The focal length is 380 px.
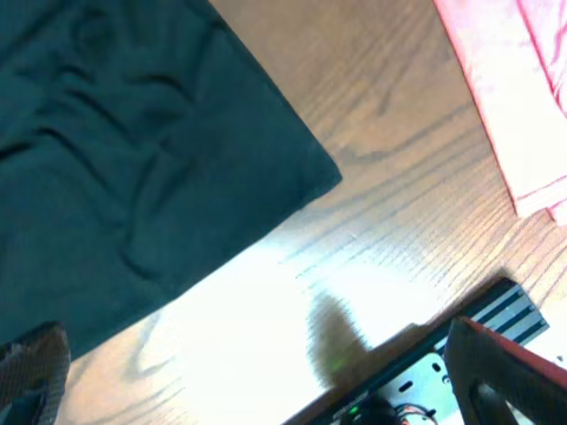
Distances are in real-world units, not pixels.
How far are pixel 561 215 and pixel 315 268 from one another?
0.805ft

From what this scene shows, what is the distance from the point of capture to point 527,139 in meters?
0.376

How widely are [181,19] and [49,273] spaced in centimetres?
27.4

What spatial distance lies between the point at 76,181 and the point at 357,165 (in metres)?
0.268

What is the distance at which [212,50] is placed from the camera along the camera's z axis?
0.341 metres

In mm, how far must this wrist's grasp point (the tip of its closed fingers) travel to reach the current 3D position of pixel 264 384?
341

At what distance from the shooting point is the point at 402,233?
0.387m

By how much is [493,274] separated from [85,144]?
420 mm

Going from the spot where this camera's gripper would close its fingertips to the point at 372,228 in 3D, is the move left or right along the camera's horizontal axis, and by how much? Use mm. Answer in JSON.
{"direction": "right", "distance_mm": 94}

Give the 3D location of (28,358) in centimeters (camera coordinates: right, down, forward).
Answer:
(-5.4, 3.1, 7.6)

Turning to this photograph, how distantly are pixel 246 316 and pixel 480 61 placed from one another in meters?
0.327

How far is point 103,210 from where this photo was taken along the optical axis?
0.357 m

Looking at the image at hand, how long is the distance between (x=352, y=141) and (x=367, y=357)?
8.78 inches

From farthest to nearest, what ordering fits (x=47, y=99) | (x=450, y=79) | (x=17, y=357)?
1. (x=450, y=79)
2. (x=47, y=99)
3. (x=17, y=357)

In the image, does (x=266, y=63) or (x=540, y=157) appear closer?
(x=266, y=63)

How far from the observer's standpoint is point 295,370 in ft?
1.320

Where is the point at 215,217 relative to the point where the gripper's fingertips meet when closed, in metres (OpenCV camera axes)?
(-0.058, -0.029, 0.273)

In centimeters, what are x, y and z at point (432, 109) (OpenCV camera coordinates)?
(13.9, -9.7, 36.8)

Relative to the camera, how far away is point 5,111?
0.334 meters

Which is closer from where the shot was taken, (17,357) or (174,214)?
(17,357)

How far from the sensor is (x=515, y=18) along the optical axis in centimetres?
35.3

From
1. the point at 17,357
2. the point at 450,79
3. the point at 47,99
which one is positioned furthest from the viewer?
the point at 450,79

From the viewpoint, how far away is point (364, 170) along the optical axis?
37.3 cm

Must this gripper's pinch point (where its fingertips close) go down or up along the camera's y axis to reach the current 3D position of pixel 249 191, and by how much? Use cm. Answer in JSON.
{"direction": "up", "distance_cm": 5.4}

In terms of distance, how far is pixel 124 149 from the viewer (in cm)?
34.9

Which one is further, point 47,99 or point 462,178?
point 462,178

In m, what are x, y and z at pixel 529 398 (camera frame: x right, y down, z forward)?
(0.043, 0.032, 0.070)
